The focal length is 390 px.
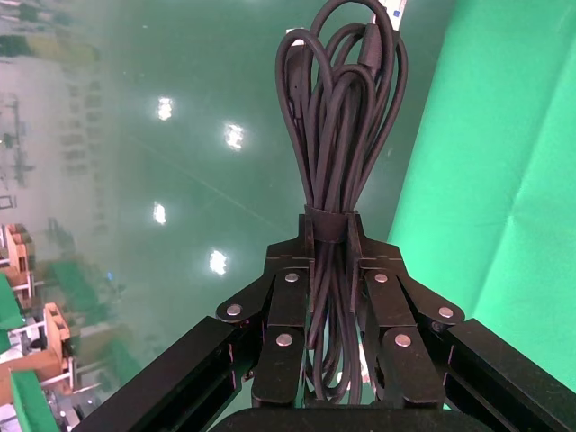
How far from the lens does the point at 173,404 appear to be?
84 mm

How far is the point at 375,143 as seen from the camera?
15.6 centimetres

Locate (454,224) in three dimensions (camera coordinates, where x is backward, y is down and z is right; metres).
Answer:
(-0.393, 0.009, 0.171)

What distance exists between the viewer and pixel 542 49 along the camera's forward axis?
31.4cm

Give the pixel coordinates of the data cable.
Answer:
(345, 108)

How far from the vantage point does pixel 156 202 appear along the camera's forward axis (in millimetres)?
861

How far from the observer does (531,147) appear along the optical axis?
1.087 ft

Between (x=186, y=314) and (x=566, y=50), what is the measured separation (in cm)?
77.7

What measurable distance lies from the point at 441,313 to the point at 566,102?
301mm

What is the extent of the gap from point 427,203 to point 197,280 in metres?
0.517

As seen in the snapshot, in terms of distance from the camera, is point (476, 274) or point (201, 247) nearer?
point (476, 274)

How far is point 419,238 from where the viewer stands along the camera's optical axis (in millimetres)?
423

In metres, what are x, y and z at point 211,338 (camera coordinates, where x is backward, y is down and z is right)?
(-0.098, 0.030, -0.019)

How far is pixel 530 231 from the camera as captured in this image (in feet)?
1.125

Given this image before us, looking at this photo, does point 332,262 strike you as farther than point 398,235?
No

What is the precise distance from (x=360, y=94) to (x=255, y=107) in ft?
1.483

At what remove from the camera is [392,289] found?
11.4cm

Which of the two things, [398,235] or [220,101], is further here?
[220,101]
